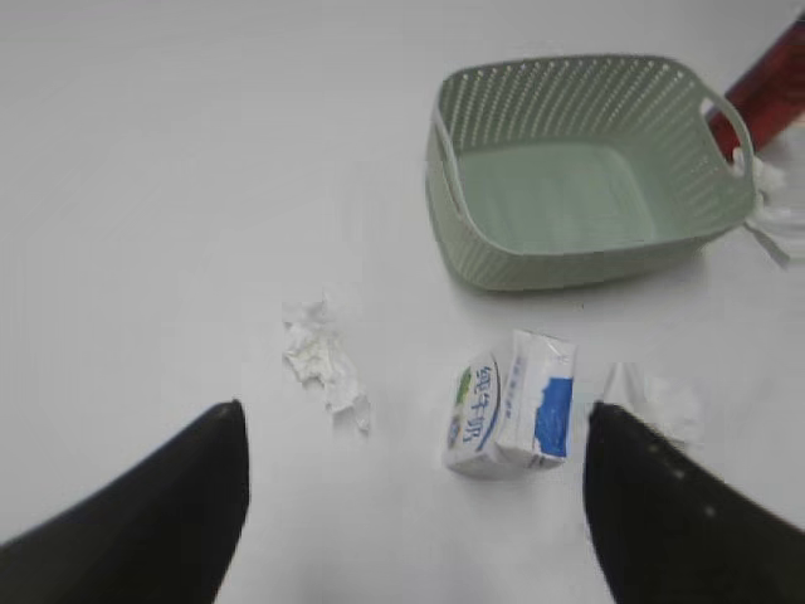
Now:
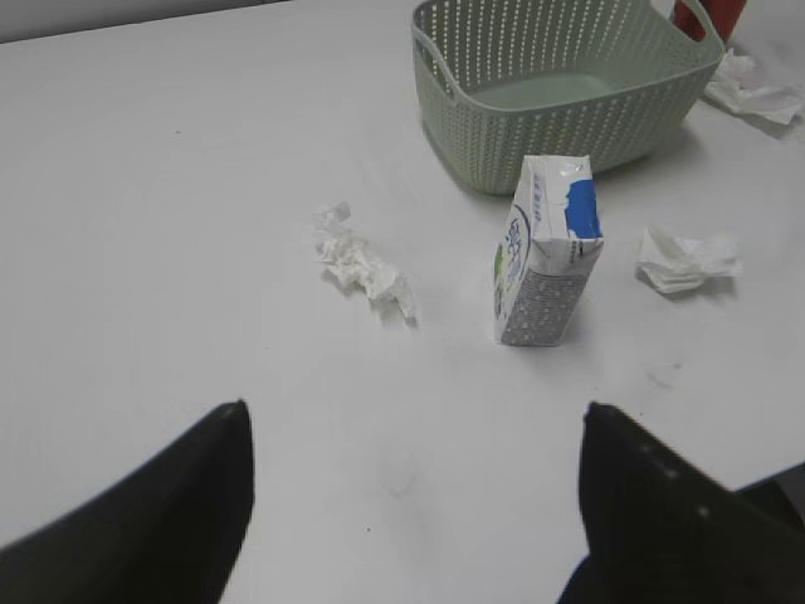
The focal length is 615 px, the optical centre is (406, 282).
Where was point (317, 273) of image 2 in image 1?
[279, 356]
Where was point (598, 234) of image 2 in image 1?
[562, 452]
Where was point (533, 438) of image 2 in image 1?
[456, 584]
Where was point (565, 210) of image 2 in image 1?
[537, 409]
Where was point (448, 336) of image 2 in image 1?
[398, 453]
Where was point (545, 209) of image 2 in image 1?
[517, 402]
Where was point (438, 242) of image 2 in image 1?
[411, 336]
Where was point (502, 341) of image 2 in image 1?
[449, 467]
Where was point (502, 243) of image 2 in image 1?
[472, 372]
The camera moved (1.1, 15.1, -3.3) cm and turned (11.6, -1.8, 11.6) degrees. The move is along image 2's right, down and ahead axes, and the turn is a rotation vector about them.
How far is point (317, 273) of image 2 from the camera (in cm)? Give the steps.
Match in image 1: (279, 356)
Lens distortion: small
Without the rotation = (279, 356) rotated by (-11.6, 1.8, -11.6) degrees = (324, 509)
Disparity in y = 509 - 273 = 236 px
Pixels from centre = 509 - 282 = 227 px
Depth = (focal length * move down - pixels from centre * move ahead) / disparity = (615 * 15.1 - 227 * (-3.3)) / 236 = (9286.5 - (-749.1)) / 236 = 10035.6 / 236 = 42.5 cm
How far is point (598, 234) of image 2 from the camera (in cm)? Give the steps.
Match in image 1: (562, 452)
Lens distortion: small
Without the rotation = (562, 452) rotated by (-11.6, 1.8, -11.6) degrees = (643, 556)
Disparity in y = 556 - 234 = 322 px
Pixels from centre = 556 - 282 = 274 px
Depth = (focal length * move down - pixels from centre * move ahead) / disparity = (615 * 15.1 - 274 * (-3.3)) / 322 = (9286.5 - (-904.2)) / 322 = 10190.7 / 322 = 31.6 cm
